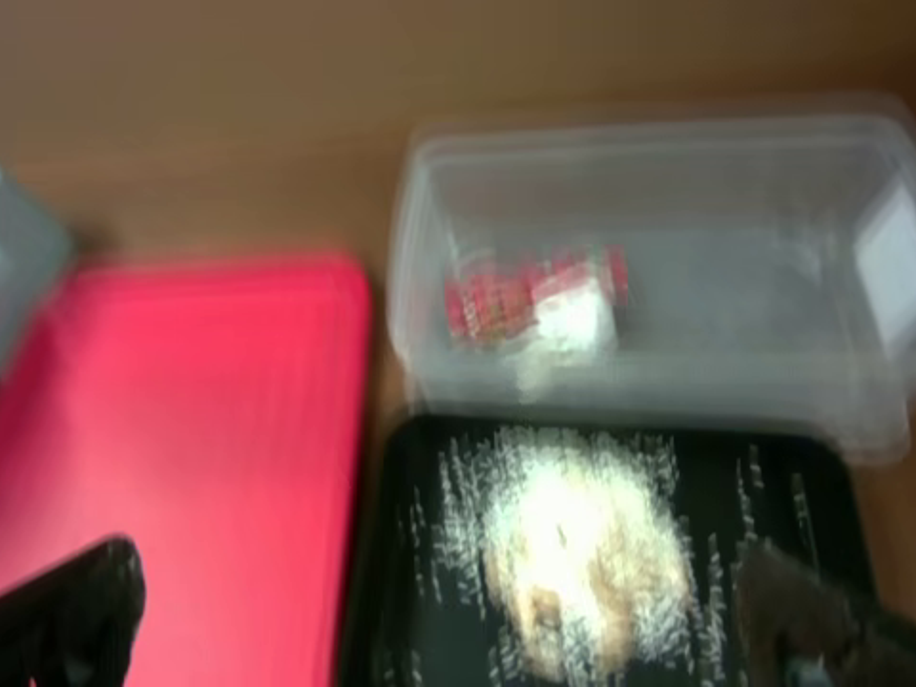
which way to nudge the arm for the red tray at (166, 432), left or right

left

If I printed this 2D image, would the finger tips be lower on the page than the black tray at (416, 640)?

no

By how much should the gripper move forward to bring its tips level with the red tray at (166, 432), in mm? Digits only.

315

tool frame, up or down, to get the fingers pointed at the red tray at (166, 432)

down

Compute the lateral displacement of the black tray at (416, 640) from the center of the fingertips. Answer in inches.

0.5 to the left

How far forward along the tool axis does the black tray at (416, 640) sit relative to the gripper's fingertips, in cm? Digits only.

18.1

